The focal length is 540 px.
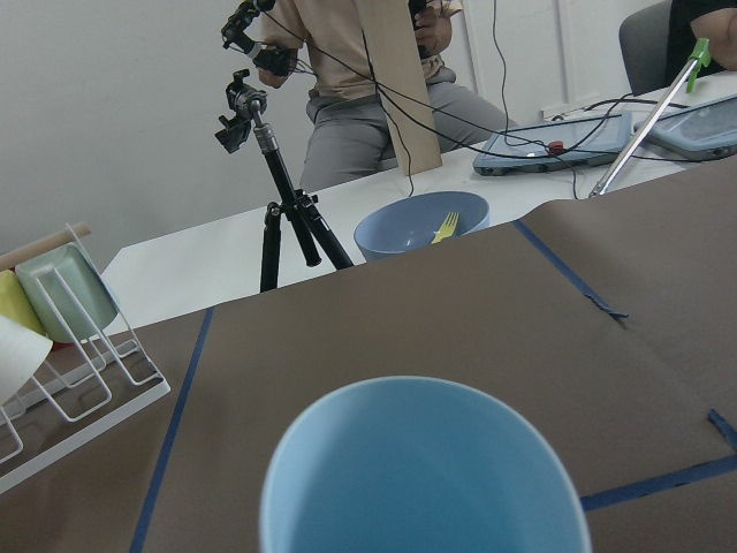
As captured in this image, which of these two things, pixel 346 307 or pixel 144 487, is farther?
pixel 346 307

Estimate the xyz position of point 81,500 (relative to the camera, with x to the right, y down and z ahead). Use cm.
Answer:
(-23.4, 18.0, 43.4)

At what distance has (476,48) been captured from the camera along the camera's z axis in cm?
241.5

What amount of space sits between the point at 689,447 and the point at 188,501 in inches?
13.76

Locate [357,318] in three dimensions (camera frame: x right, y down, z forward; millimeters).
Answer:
(-12, 41, 566)

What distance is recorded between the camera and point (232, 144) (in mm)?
730

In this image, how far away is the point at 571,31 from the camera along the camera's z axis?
2444 mm

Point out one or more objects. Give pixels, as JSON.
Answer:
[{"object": "cup", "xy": [426, 472]}]

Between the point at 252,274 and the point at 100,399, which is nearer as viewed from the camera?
the point at 100,399

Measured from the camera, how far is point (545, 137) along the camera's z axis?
3.717 feet

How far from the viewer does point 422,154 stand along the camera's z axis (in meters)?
1.22

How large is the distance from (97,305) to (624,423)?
18.79 inches

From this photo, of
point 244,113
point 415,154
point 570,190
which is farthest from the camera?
point 415,154

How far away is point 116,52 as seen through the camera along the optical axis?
219.5cm

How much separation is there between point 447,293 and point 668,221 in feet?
0.82

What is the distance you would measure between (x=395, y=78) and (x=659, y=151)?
0.54m

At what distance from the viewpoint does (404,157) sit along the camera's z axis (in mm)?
1229

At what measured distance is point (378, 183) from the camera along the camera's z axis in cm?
125.5
